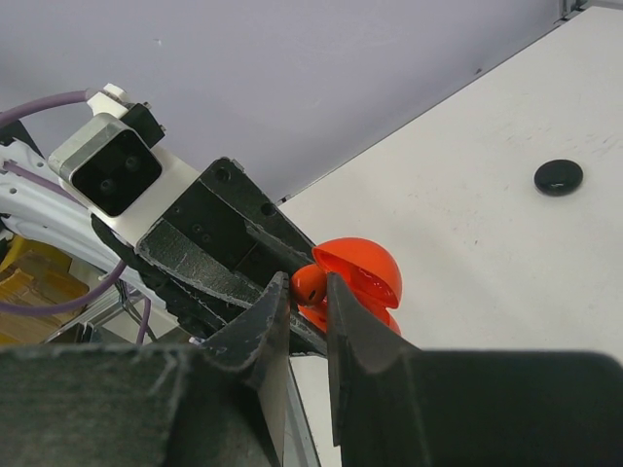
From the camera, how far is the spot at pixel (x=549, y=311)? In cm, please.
approximately 36.9 cm
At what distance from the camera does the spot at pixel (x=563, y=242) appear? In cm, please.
approximately 40.6 cm
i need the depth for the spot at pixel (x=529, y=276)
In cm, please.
approximately 40.0 cm
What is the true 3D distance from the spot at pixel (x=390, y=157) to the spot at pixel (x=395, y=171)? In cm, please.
approximately 4.2 cm
